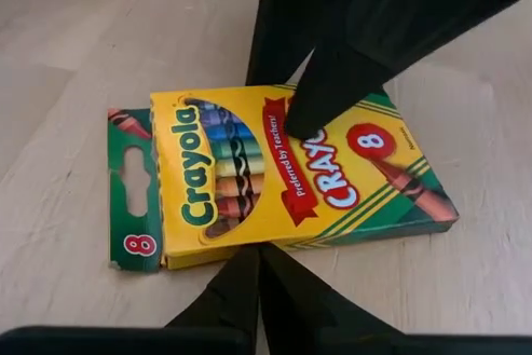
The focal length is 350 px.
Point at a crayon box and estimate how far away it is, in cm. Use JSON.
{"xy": [251, 185], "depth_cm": 11.3}
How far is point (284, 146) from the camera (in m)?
0.122
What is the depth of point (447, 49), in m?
0.192
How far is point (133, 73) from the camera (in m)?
0.161
